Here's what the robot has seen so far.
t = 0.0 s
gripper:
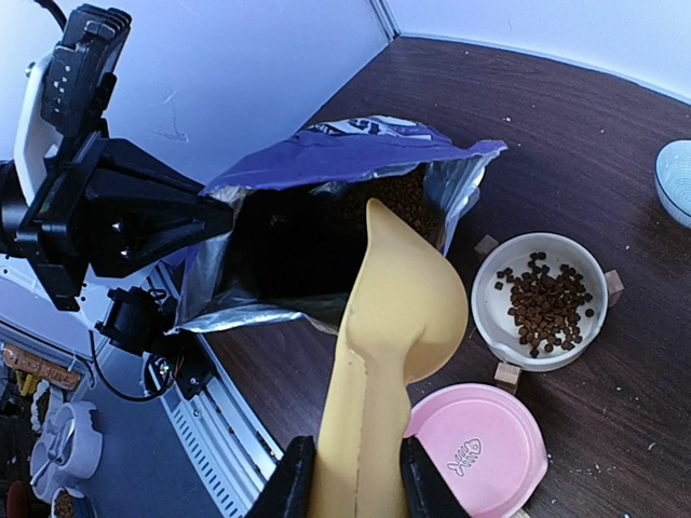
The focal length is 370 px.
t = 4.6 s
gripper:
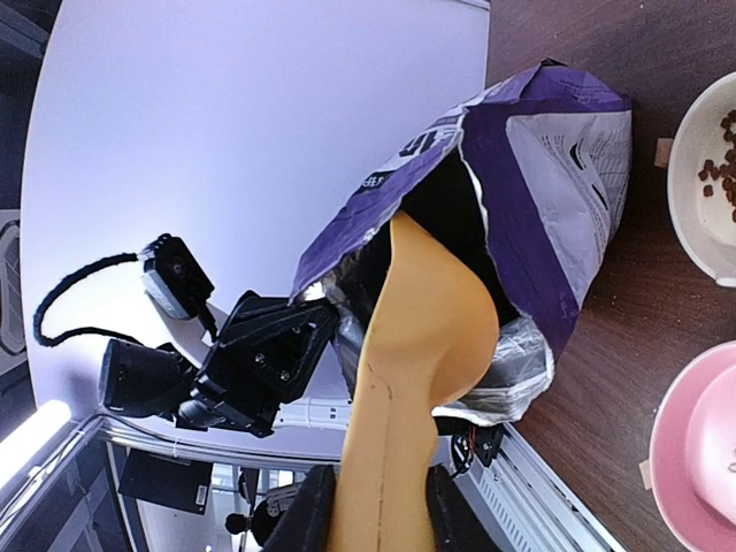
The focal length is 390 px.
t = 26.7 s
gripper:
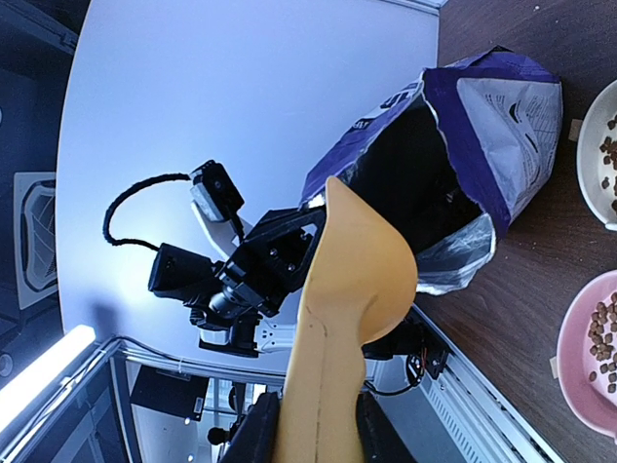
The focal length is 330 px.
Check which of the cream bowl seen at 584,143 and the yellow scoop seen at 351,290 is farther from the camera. The cream bowl.
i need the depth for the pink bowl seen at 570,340 8.5 in.
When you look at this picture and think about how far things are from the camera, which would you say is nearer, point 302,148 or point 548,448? Point 548,448.
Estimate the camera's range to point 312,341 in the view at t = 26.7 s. 3.8 in.
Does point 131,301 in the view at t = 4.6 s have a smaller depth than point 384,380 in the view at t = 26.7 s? Yes.
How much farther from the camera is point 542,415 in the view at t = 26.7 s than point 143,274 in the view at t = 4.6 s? 1.8 in.
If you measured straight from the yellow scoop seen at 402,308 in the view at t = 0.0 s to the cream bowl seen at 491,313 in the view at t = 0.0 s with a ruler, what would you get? 9.6 in.
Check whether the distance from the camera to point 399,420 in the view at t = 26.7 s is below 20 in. No.
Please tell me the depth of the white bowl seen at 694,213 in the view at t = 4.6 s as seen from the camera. 7.8 in.
